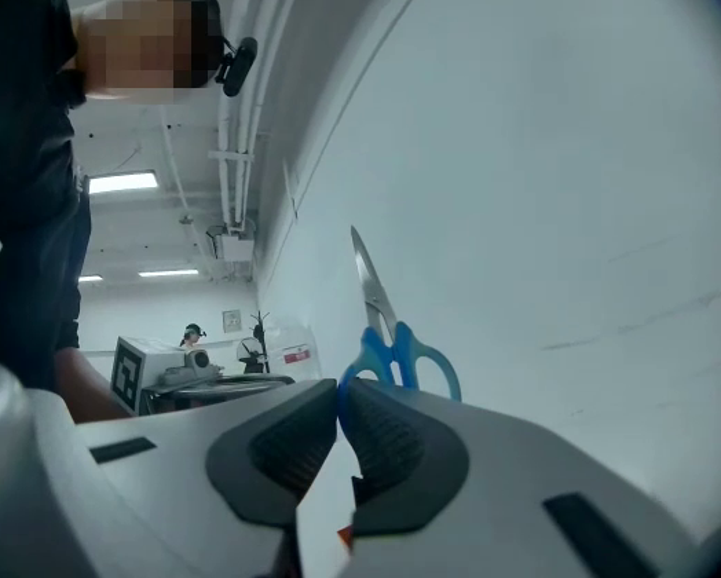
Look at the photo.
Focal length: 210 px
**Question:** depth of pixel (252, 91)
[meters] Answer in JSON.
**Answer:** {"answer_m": 0.870}

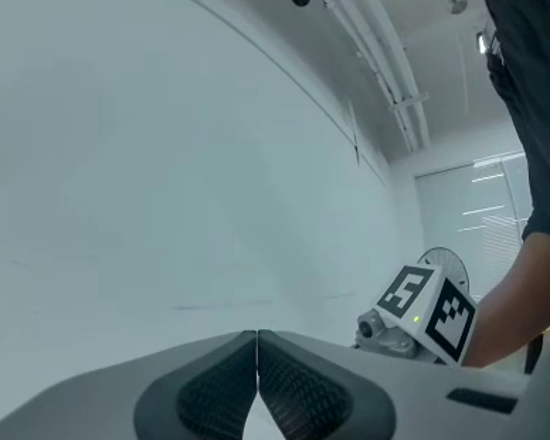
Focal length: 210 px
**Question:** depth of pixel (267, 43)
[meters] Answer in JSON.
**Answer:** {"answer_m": 0.883}

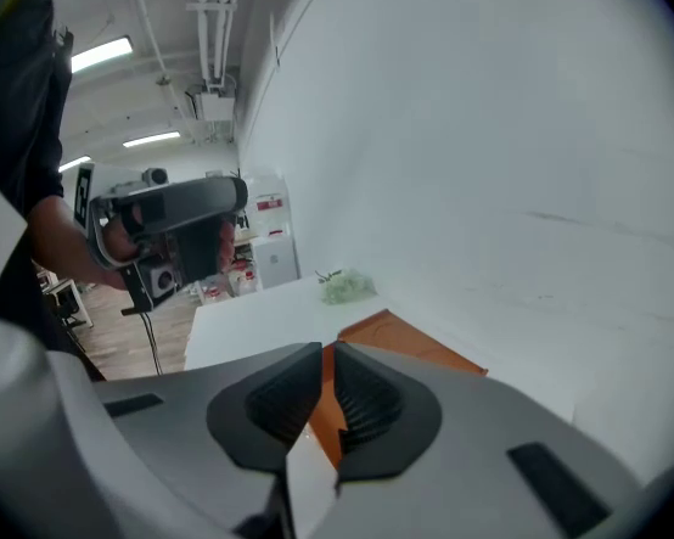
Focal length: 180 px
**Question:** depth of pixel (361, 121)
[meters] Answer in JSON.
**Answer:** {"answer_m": 0.452}

